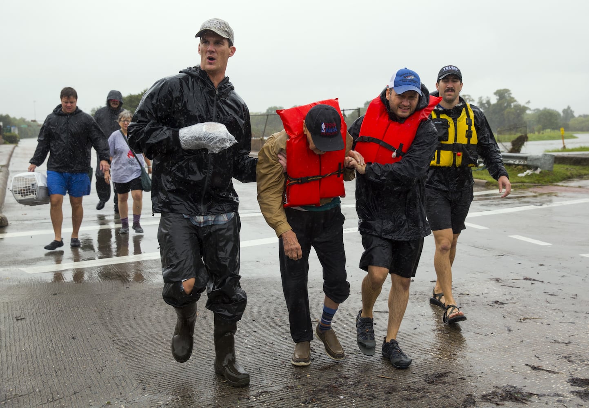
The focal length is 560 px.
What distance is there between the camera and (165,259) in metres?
3.43

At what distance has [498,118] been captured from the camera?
7944 centimetres

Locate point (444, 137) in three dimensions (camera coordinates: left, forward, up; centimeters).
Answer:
(-132, 489, 59)

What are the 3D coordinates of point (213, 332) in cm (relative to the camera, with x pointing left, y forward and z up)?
(60, 412, -95)

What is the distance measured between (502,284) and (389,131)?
106 inches

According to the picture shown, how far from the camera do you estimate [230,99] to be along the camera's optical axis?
365 centimetres

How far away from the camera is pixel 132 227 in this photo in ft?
28.5

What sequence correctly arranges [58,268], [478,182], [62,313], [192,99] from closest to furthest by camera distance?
[192,99]
[62,313]
[58,268]
[478,182]

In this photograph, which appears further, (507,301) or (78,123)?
(78,123)

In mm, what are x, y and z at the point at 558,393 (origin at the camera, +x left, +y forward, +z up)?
(-1581, 3328, -1133)

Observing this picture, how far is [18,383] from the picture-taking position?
3.42 meters

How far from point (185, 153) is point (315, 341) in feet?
5.98

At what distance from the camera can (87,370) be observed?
11.9 ft

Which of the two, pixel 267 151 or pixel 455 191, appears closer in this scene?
pixel 267 151

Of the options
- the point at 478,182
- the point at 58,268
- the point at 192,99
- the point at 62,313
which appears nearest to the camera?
the point at 192,99

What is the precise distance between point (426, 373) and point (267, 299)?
1976 mm

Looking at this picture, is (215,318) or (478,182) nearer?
(215,318)

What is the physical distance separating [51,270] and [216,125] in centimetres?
388

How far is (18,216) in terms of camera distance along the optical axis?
9.97 m

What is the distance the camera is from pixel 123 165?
840 cm

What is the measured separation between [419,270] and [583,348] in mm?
2463

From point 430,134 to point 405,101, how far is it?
1.02ft

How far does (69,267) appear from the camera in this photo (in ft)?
21.0
